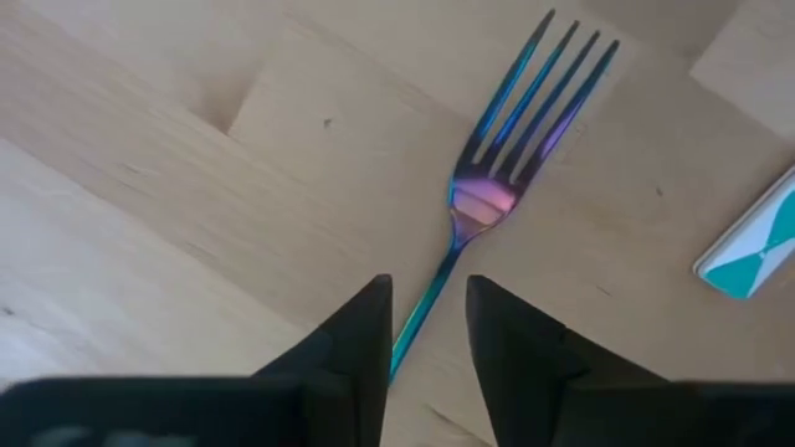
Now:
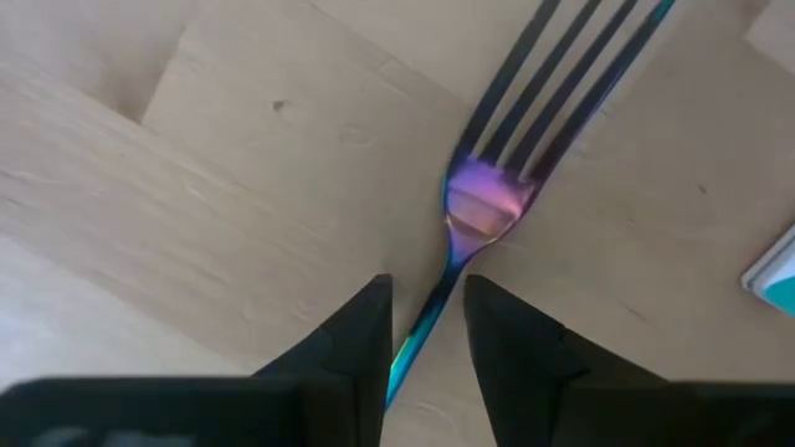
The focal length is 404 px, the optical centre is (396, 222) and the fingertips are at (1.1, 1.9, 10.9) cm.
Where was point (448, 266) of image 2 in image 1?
[451, 248]
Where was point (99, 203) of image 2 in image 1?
[194, 192]
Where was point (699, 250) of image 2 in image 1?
[655, 241]
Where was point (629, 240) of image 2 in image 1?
[597, 231]
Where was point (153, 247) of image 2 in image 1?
[232, 228]
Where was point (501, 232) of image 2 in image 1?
[494, 222]
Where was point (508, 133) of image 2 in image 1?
[501, 144]
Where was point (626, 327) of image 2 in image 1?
[595, 302]
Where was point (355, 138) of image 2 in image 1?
[383, 148]
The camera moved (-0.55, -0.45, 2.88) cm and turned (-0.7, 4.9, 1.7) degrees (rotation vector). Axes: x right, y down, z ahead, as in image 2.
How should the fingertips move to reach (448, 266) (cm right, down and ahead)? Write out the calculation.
Same point in image 1: (451, 248)
Lens distortion: small
Corrected for the turn = (451, 248) rotated by (0.7, -4.9, -1.7) degrees = (417, 242)
Parallax in x = 417 − 448 = -31 px
Pixels from centre = 417 − 396 = 21 px
Depth = (focal length × move right − pixels from centre × move ahead) / parallax = (404 × (-0.55) − 21 × 2.88) / (-31) = (-222.2 − 60.48) / (-31) = -282.68 / (-31) = 9.1 cm
Right of the camera = (x − centre x) × depth / focal length = (448 − 396) × 9.1 / 404 = 1.2 cm
Down from the camera = (y − centre y) × depth / focal length = (266 − 222) × 9.1 / 404 = 1.0 cm
Offset = (right, down, depth) − fingertips = (1.2, 1.0, 9.1) − (1.1, 1.9, 10.9) = (0.1, -0.9, -1.8) cm
Between the fingers? maybe
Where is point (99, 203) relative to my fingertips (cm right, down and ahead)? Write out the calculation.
Same point in image 1: (194, 192)
Lens distortion: small
Corrected for the turn = (194, 192) rotated by (0.7, -4.9, -1.7) degrees = (148, 192)
Parallax in x = 148 − 99 = 49 px
Pixels from centre = 148 − 396 = -248 px
Depth = (focal length × move right − pixels from centre × move ahead) / parallax = (404 × (-0.55) − (-248) × 2.88) / 49 = (-222.2 − (-714.24)) / 49 = 492.04 / 49 = 10.0 cm
Right of the camera ≈ -7.5 cm
Down from the camera ≈ -0.5 cm
Offset = (right, down, depth) − fingertips = (-7.5, -0.5, 10.0) − (1.1, 1.9, 10.9) = (-8.6, -2.4, -0.9) cm
Between the fingers? no
